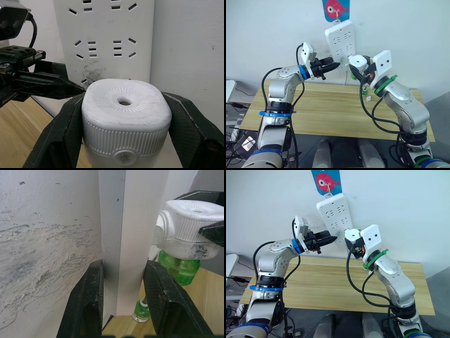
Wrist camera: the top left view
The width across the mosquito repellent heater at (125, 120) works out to 5.0 cm.
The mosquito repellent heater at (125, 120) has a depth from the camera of 6.9 cm.
